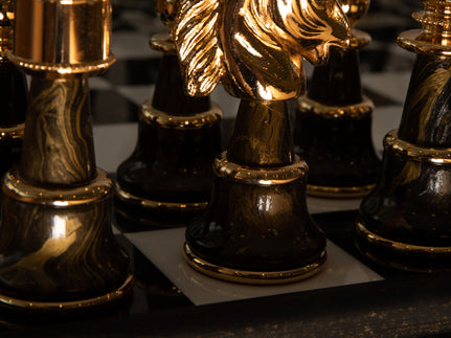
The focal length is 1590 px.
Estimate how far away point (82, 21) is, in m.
0.338
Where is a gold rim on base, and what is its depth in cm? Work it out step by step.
Position in the image: (252, 274)
Edges: (188, 263), (314, 274)
Size in the image = √((314 − 188)² + (274 − 263)²) = 126 px
True size ≈ 3.0 cm
Depth = focal length × true size ÷ size in the image = 1590 × 3.0 ÷ 126 = 37.9 cm
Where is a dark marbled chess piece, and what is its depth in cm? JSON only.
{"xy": [266, 72], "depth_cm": 36.4}
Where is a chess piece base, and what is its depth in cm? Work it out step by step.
Position in the image: (256, 226)
Edges: (186, 234), (312, 220)
Size in the image = √((312 − 186)² + (234 − 220)²) = 127 px
True size ≈ 3.0 cm
Depth = focal length × true size ÷ size in the image = 1590 × 3.0 ÷ 127 = 37.6 cm
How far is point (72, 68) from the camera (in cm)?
33.9
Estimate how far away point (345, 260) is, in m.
0.391
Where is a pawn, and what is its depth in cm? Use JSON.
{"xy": [168, 139], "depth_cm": 42.1}
